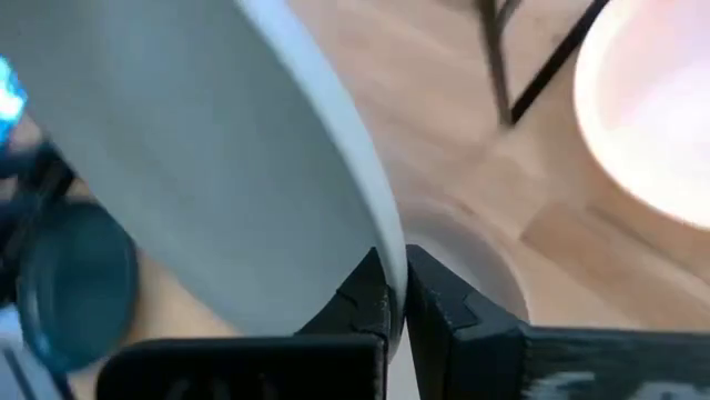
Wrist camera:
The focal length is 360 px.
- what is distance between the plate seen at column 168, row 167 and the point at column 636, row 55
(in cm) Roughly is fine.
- 30 centimetres
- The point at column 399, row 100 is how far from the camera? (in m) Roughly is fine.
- 0.31 metres
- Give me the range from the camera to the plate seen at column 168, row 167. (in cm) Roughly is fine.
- 17 centimetres
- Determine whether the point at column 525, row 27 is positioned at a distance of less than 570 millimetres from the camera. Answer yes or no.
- yes
